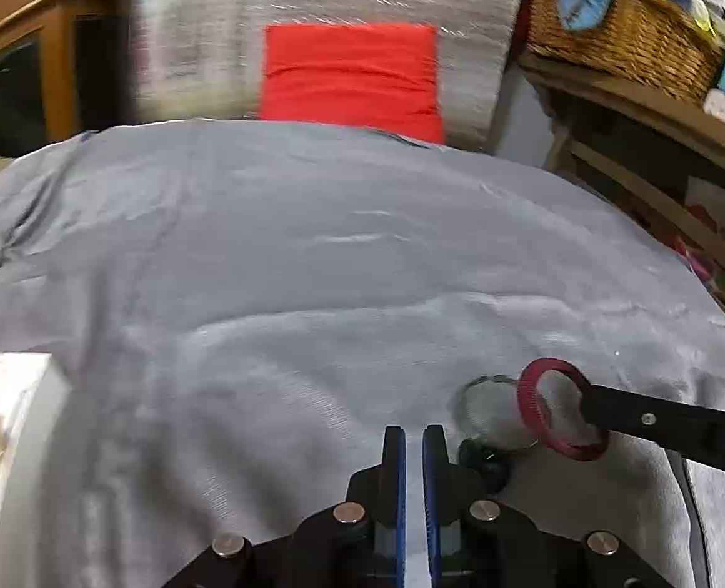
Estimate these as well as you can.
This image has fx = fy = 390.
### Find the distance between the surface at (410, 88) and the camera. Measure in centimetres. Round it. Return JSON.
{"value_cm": 76}

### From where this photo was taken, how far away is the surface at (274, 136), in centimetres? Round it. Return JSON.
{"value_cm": 61}

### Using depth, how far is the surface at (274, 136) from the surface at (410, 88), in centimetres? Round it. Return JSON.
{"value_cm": 34}

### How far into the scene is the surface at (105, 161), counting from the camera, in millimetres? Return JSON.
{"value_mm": 476}

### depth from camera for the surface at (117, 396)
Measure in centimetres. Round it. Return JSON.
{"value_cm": 23}

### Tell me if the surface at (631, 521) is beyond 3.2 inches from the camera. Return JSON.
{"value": true}

